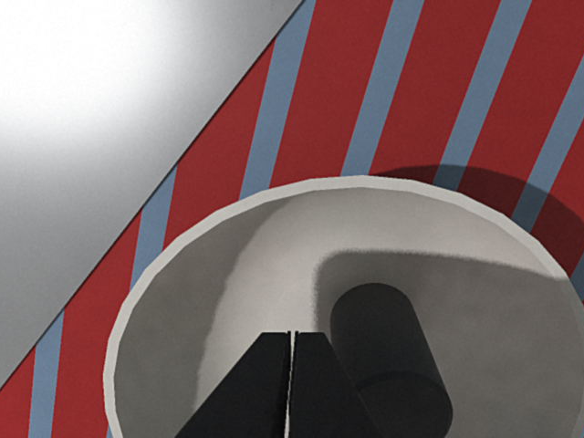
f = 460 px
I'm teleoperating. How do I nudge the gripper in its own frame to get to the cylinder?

Right by 0.025 m, down by 0.008 m, forward by 0.005 m

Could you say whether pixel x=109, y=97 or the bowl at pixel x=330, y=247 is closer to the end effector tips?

The bowl

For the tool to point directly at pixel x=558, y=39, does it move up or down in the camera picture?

Up

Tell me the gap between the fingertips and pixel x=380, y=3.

Approx. 0.102 m

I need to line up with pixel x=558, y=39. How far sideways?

Right by 0.080 m

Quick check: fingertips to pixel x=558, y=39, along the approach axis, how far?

Approx. 0.057 m

